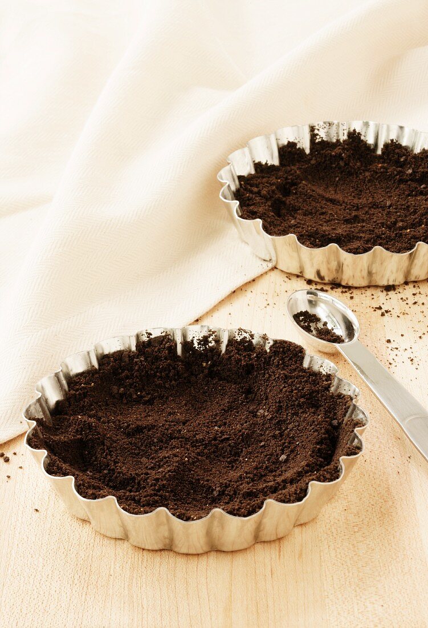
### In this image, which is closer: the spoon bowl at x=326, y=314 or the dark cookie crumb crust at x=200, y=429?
dark cookie crumb crust

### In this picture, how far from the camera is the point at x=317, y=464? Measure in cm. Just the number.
30.1

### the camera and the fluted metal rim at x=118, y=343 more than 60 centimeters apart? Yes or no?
No.

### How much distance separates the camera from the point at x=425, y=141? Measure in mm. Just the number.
433

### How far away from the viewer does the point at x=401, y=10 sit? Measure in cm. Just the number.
48.5

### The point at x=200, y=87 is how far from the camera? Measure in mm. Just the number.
481

